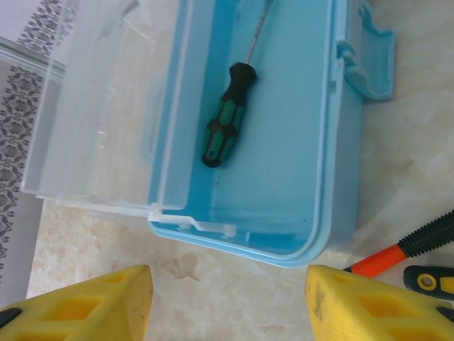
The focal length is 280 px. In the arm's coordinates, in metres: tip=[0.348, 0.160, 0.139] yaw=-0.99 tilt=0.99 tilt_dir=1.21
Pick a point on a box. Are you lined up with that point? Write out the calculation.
Box: pixel (340, 163)
Where the gripper would land if lowered straight down: (356, 266)
Gap right in the image ≈ 0.020 m (as if seen from straight overhead; perspective puts the point's pixel left of the landing spot)
Gap up in the image ≈ 0.051 m
Image right, in the arm's axes = (cos(yaw), sin(yaw)) = (cos(-0.99), sin(-0.99)) = (0.549, -0.836)
Image up, in the arm's axes = (-sin(yaw), cos(yaw)) = (0.836, 0.549)
Move = gap right · image right + gap up · image up = 0.020 · (0.549, -0.836) + 0.051 · (0.836, 0.549) = (0.054, 0.011) m
New position = tip + move = (0.348, 0.160) + (0.054, 0.011) = (0.402, 0.171) m
Length of the move = √(0.054² + 0.011²) = 0.055 m
Lined up (within 0.02 m)? 0.055 ≥ 0.02, so no
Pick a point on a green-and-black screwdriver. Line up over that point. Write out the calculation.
Green-and-black screwdriver: pixel (225, 117)
Where the gripper would land if lowered straight down: (356, 266)
Gap right in the image ≈ -0.087 m
Gap up in the image ≈ 0.128 m
Image right, in the arm's axes = (cos(yaw), sin(yaw)) = (cos(-0.99), sin(-0.99)) = (0.549, -0.836)
Image up, in the arm's axes = (-sin(yaw), cos(yaw)) = (0.836, 0.549)
Move = gap right · image right + gap up · image up = -0.087 · (0.549, -0.836) + 0.128 · (0.836, 0.549) = (0.059, 0.143) m
New position = tip + move = (0.348, 0.160) + (0.059, 0.143) = (0.407, 0.303) m
Length of the move = √(0.059² + 0.143²) = 0.155 m
Lined up before the move (within 0.02 m)? 0.155 ≥ 0.02, so no
